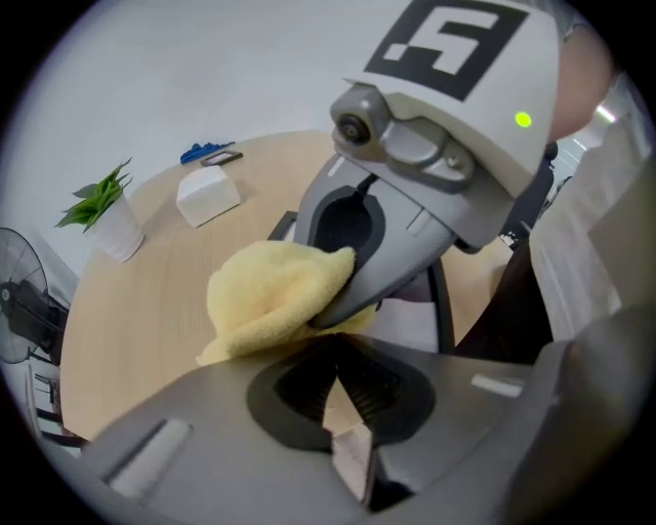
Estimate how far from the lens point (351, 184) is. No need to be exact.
It's about 10 centimetres away.

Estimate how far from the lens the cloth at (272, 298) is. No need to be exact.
It's about 8 centimetres away.

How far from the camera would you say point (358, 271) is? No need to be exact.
It's 10 centimetres away.

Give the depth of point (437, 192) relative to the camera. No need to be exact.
I'd say 7 centimetres.

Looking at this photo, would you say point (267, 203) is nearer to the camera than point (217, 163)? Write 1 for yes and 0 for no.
1

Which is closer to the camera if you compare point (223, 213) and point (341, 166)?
Point (341, 166), it seems.

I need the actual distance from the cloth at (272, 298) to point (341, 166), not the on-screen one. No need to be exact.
About 10 centimetres.

